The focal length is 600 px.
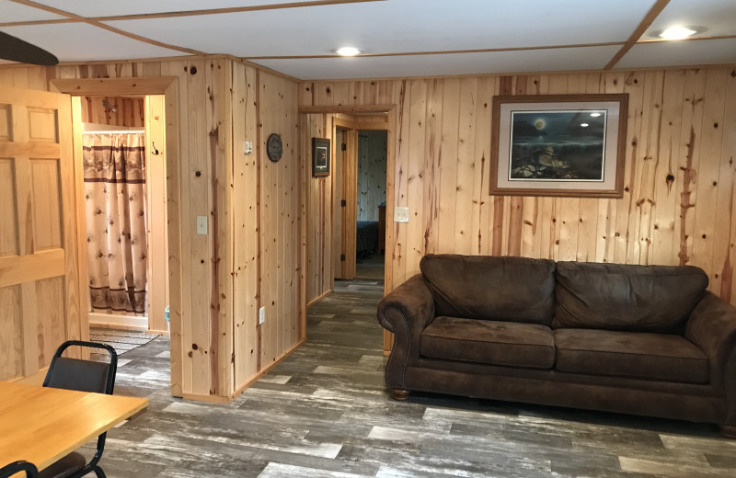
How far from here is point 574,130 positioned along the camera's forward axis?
4.39m

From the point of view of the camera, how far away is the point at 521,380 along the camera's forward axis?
376 centimetres

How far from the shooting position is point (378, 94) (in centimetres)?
474

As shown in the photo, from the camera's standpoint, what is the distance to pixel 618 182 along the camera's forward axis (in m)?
4.36

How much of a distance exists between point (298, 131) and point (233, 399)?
2226 mm

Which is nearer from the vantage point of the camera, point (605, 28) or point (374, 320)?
point (605, 28)

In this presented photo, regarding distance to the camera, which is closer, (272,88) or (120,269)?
(272,88)

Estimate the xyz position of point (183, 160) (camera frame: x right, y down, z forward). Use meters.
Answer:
(-1.19, -0.51, 3.84)

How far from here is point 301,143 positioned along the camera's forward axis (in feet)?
16.3

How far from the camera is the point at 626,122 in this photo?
4305 millimetres

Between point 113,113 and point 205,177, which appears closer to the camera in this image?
point 205,177

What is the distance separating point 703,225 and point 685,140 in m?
0.62

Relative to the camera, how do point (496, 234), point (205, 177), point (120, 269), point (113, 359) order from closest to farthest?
point (113, 359) < point (205, 177) < point (496, 234) < point (120, 269)

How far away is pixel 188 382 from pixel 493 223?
251 cm

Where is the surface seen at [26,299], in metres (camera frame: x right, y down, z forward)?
(-2.15, 0.38, 3.74)

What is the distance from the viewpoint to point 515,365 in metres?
3.75

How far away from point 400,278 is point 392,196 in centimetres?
67

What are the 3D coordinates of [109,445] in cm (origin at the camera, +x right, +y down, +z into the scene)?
(-142, 114, 328)

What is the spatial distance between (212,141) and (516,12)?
2008mm

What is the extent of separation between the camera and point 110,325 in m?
5.58

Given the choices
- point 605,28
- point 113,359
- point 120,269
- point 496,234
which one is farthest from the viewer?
point 120,269

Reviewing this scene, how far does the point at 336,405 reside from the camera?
387 centimetres

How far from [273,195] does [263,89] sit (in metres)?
0.78
